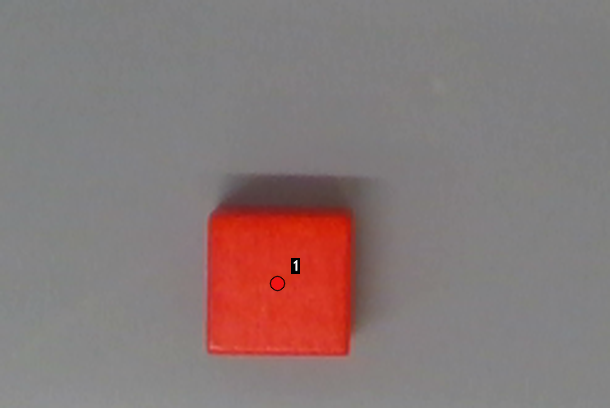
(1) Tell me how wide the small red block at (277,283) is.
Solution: I'd put it at 0.045 m.
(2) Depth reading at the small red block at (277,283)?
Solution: 0.464 m from the camera.
